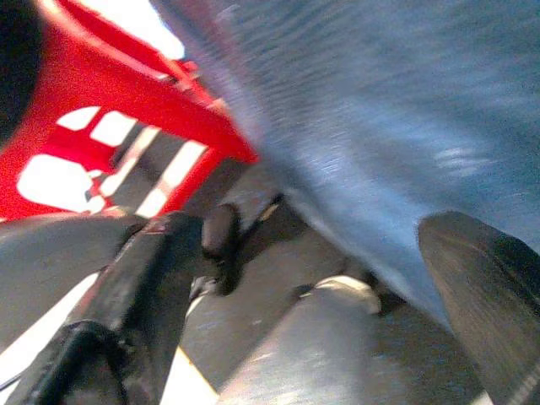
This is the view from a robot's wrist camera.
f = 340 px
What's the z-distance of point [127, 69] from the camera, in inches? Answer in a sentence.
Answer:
Point [127, 69] is at a depth of 15.8 in.
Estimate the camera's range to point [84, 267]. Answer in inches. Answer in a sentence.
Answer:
Looking through the camera, point [84, 267] is about 12.9 in away.
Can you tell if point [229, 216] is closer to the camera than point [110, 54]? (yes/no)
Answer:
No.
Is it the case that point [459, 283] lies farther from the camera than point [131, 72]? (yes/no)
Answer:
No.
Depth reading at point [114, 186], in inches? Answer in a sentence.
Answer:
Point [114, 186] lies at roughly 35.1 in from the camera.
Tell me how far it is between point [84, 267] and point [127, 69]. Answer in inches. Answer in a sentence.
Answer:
Taking depth into account, point [84, 267] and point [127, 69] are 9.1 in apart.
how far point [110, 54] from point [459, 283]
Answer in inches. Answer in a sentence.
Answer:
The distance from point [110, 54] to point [459, 283] is 16.6 in.
